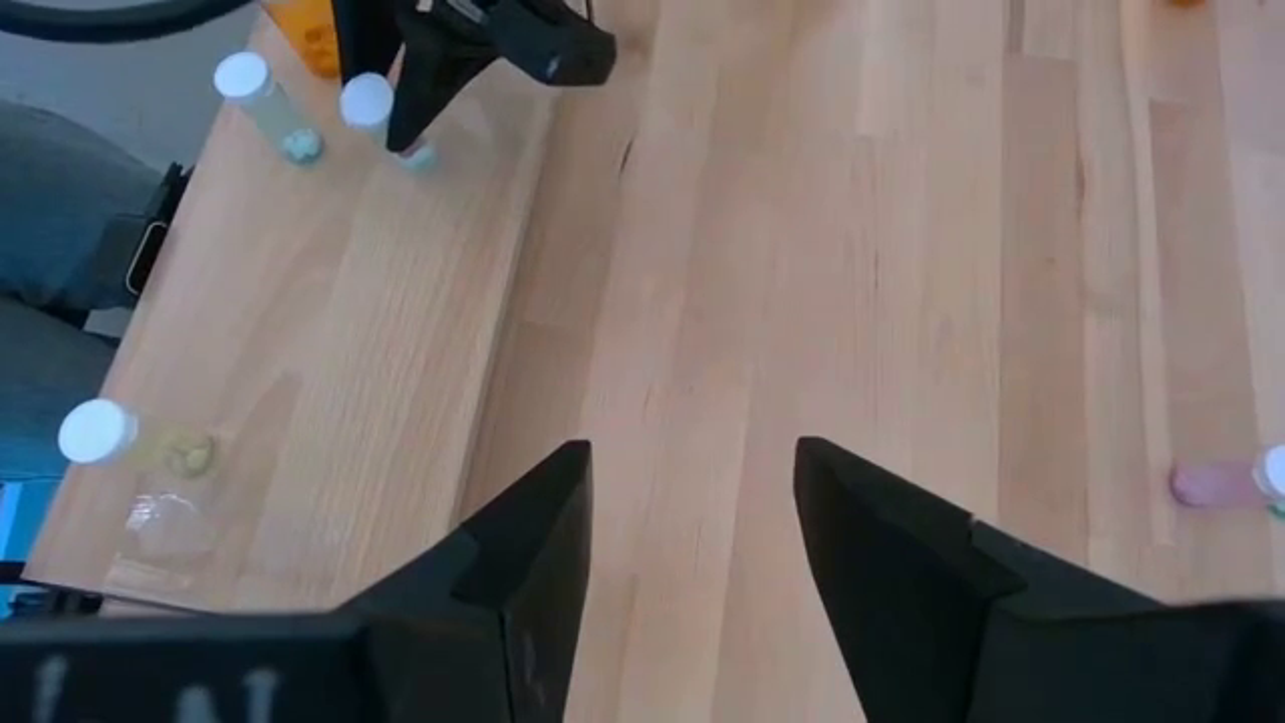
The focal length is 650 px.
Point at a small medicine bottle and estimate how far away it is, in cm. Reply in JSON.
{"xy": [109, 434], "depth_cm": 26.5}
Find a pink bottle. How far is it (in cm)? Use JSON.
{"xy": [1225, 485], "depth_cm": 31.8}
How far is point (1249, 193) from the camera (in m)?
0.406
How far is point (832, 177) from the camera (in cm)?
41.7
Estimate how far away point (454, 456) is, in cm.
32.3
